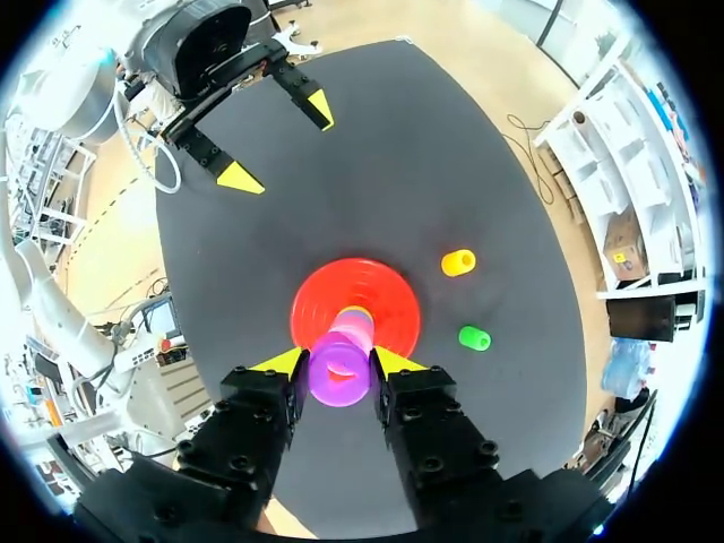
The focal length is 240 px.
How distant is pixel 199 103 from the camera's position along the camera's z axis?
5.18 inches

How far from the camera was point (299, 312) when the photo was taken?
301 mm

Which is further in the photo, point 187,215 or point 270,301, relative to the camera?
point 187,215

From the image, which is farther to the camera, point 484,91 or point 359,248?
point 484,91

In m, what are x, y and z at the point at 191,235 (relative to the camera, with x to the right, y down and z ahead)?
(-0.270, -0.049, 0.349)

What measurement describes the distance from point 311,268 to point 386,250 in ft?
0.344

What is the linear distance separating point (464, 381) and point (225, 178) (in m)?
0.379

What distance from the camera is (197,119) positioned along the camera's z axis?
14.1 centimetres

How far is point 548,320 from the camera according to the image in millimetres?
286

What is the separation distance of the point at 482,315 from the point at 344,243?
224mm

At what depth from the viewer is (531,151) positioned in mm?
1035

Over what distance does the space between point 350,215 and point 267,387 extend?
11.40 inches

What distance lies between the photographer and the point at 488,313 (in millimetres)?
300

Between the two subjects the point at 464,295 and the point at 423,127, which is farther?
the point at 423,127

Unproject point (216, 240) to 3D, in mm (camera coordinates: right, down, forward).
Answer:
(-211, -39, 344)

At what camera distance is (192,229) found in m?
0.350

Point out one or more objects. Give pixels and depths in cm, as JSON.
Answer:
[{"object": "topmost purple plastic cylinder", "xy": [341, 377], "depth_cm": 9.3}]

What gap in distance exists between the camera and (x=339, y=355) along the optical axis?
0.095 meters
